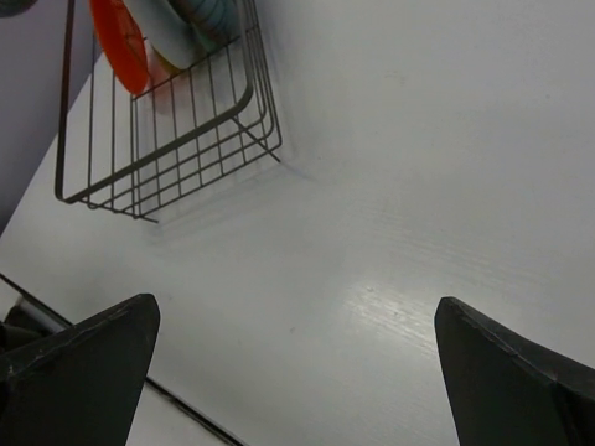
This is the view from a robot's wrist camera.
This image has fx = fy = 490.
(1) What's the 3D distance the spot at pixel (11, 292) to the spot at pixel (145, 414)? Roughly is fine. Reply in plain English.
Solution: Straight-line distance, the spot at pixel (11, 292) to the spot at pixel (145, 414): 329 mm.
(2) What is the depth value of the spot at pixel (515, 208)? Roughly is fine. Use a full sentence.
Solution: Looking through the camera, the spot at pixel (515, 208) is about 387 mm away.
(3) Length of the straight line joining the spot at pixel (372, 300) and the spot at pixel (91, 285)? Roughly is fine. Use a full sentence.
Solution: The distance separating the spot at pixel (372, 300) and the spot at pixel (91, 285) is roughly 378 mm.
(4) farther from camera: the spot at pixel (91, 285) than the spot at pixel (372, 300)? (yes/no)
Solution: yes
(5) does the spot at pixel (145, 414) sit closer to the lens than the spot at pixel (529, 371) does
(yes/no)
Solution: no
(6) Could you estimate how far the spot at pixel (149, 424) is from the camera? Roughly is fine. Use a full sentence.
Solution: The estimated depth of the spot at pixel (149, 424) from the camera is 481 mm.
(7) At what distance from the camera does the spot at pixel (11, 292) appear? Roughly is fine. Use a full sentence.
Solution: The estimated depth of the spot at pixel (11, 292) from the camera is 684 mm.
